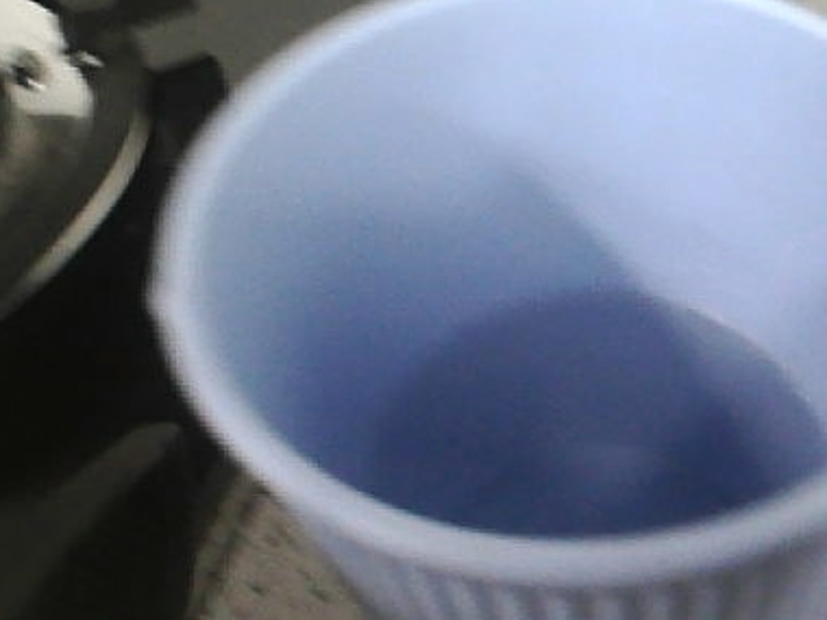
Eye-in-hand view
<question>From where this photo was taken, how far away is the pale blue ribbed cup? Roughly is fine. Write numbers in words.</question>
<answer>three inches</answer>
